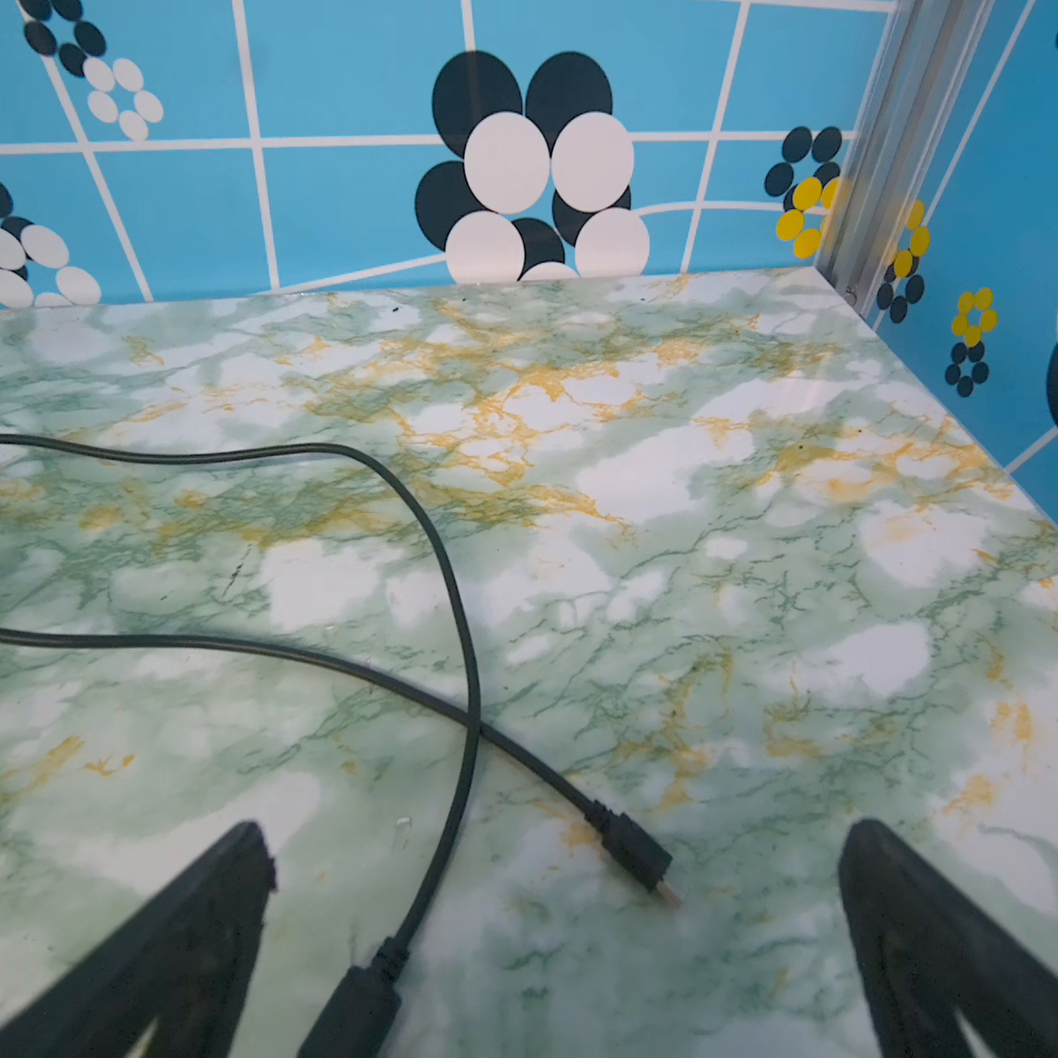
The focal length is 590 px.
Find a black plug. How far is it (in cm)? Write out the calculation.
Position in the image: (353, 1026)
Endpoints: (334, 991), (391, 1022)
Span in pixels = √((391 - 334)² + (1022 - 991)²) = 65 px
Physical span ≈ 1.5 cm
Distance = focal length · physical span / span in pixels = 590 · 1.5 / 65 = 13.6 cm
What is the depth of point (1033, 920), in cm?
15.7
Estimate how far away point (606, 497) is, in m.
0.262
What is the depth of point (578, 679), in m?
0.202
